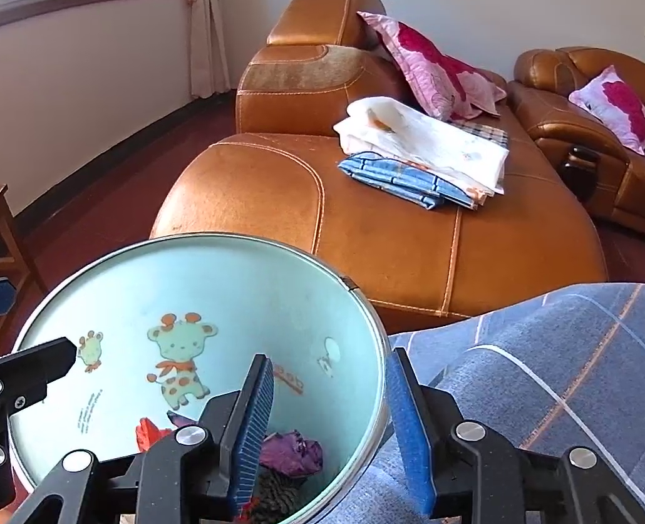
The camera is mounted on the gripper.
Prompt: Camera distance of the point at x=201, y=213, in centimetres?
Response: 76 cm

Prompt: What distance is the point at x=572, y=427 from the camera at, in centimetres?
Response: 14 cm

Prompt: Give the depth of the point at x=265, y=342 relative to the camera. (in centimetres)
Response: 32 cm

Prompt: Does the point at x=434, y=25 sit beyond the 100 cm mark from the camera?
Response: yes

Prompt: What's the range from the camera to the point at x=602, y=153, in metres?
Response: 1.29 m

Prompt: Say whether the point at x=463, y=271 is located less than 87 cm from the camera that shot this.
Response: yes

